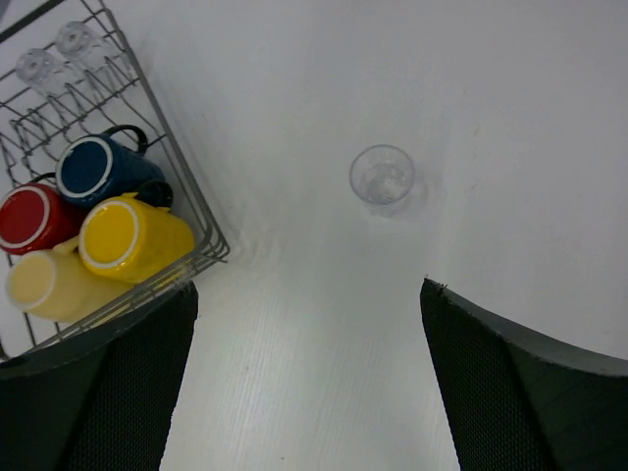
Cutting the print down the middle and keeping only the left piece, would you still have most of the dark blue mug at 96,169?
yes
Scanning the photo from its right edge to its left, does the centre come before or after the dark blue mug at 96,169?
before
